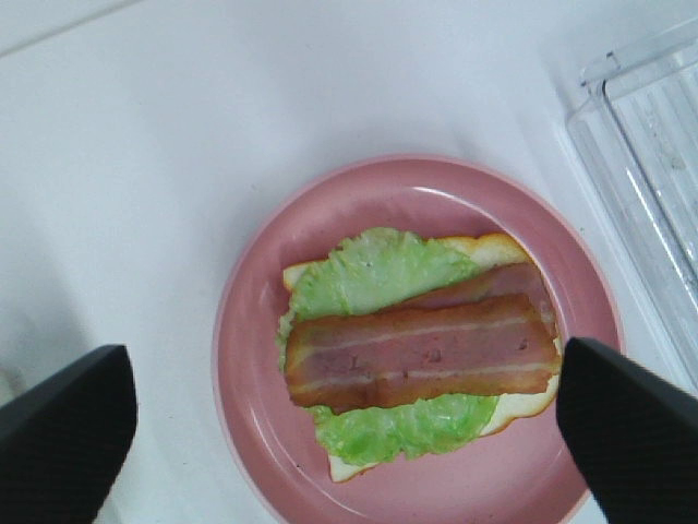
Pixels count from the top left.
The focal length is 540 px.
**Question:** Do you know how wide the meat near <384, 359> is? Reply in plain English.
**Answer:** Looks like 4.3 cm.

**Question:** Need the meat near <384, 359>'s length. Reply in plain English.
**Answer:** My estimate is 13.4 cm.

